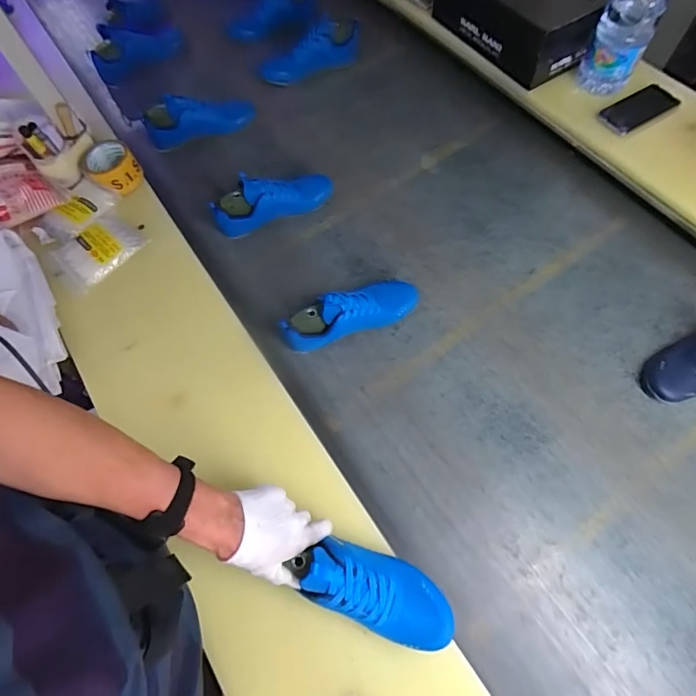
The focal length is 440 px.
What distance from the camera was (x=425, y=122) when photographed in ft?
3.421

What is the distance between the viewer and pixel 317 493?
0.638 m

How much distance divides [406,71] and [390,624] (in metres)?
1.154

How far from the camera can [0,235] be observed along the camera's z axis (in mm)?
768

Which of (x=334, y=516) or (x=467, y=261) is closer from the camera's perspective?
(x=334, y=516)

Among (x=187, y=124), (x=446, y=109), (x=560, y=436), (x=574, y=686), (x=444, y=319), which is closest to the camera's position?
(x=574, y=686)

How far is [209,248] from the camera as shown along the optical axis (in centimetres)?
85.9

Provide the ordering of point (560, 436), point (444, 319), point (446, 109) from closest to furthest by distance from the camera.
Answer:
1. point (560, 436)
2. point (444, 319)
3. point (446, 109)

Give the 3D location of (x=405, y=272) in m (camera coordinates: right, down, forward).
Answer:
(0.109, -0.142, 0.839)

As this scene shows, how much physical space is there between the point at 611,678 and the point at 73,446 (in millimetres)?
697

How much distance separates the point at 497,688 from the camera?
0.580 meters

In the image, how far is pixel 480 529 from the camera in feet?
2.164

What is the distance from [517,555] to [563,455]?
0.564ft

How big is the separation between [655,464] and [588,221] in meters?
0.488

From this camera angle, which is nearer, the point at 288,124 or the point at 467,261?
the point at 467,261

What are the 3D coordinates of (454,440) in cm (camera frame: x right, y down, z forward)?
(16.9, 14.8, 70.8)

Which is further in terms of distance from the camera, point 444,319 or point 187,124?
point 187,124

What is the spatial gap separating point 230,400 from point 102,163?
1.808 ft

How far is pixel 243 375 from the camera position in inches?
27.26

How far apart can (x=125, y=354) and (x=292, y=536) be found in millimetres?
428

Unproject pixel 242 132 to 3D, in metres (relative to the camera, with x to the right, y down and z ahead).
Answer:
(-0.240, -0.487, 0.997)

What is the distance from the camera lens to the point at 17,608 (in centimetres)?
25.6

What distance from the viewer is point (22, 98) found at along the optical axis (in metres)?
0.850
